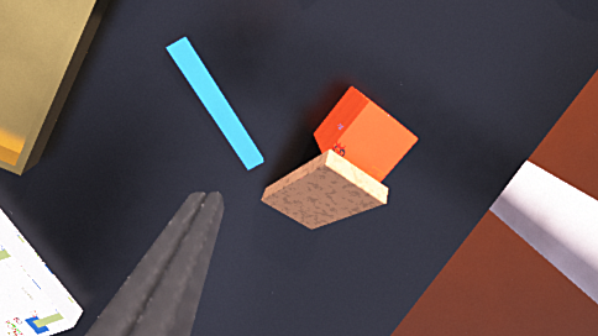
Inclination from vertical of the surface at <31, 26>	90 deg
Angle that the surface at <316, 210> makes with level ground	37 deg
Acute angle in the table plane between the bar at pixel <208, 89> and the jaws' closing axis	64 deg
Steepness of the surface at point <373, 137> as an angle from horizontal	0 deg
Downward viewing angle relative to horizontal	63 deg
